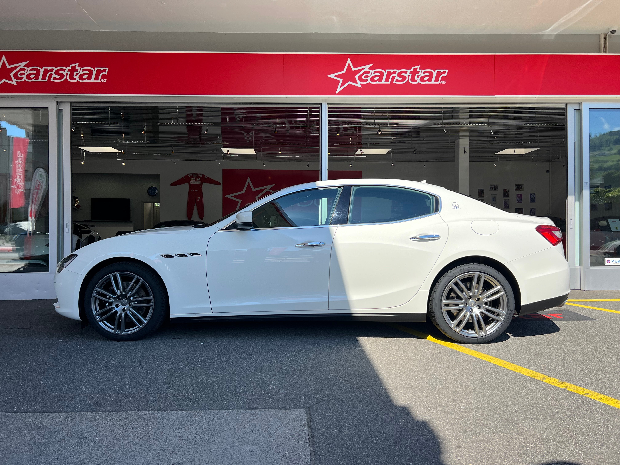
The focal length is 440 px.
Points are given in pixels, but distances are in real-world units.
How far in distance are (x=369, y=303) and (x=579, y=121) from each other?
5.52 m

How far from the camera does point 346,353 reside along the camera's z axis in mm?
3746

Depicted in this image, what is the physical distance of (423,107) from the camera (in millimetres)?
7414

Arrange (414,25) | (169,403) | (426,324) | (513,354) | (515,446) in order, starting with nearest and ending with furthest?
(515,446)
(169,403)
(513,354)
(426,324)
(414,25)

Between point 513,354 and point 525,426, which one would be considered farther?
point 513,354

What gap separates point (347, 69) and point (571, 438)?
226 inches

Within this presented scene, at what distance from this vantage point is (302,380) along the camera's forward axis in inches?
124

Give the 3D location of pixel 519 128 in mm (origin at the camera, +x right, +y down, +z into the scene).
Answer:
(5600, -2768, 11781)

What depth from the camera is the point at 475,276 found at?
3.99 metres

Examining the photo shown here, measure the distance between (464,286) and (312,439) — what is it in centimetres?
226

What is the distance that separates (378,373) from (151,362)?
180 cm

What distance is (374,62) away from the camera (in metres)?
6.73

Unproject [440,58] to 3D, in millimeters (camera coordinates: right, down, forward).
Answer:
(1999, -2663, 6738)

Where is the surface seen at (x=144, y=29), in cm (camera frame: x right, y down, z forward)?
(-273, -334, 727)

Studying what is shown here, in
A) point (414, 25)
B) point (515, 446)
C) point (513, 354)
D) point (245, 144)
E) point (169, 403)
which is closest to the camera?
point (515, 446)

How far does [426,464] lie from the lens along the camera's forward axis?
208 cm

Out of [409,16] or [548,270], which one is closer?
[548,270]

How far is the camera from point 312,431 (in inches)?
94.4

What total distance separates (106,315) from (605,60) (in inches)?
305

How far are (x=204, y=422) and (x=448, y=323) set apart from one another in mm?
2400

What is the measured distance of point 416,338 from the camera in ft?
14.0

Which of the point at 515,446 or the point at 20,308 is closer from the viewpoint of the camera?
the point at 515,446

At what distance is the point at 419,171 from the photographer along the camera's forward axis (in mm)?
18594
